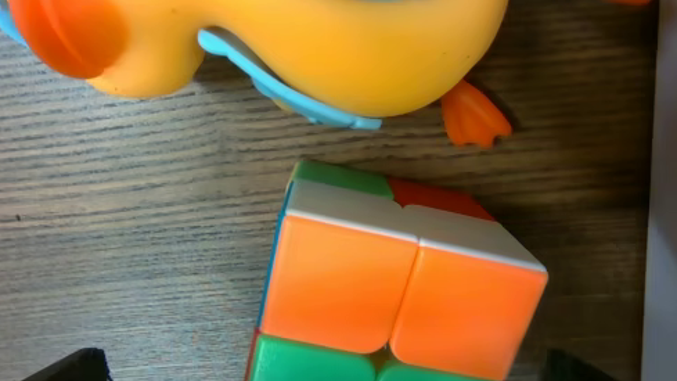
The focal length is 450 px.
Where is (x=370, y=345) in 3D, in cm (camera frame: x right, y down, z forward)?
(0.6, 3.0, 8.6)

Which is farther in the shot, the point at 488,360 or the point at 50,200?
the point at 50,200

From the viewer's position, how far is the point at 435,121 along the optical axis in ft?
0.41

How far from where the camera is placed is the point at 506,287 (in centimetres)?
8.4

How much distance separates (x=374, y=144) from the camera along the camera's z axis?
0.411 feet

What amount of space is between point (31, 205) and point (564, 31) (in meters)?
0.16

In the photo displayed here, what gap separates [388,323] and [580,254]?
78mm

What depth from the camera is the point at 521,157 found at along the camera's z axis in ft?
0.41

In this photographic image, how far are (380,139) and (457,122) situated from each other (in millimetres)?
21

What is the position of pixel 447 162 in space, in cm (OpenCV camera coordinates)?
(3.0, -0.8, 12.6)

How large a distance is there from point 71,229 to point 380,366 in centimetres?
10.2

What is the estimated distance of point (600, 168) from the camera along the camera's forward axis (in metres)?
0.13

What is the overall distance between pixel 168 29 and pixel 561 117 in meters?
0.10

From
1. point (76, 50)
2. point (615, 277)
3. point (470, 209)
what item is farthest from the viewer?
point (615, 277)

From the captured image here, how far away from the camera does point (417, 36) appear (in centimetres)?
7.7

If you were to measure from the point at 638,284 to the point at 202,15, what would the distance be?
0.14 meters

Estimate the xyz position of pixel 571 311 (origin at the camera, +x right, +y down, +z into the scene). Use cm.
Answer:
(7.1, 3.7, 13.7)

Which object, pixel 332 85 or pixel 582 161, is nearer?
pixel 332 85

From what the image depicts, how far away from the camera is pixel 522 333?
0.284 ft

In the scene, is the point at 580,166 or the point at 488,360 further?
the point at 580,166

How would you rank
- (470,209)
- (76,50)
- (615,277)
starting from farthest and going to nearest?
1. (615,277)
2. (470,209)
3. (76,50)

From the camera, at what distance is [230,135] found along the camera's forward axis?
125 mm

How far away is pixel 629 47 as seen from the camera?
118mm
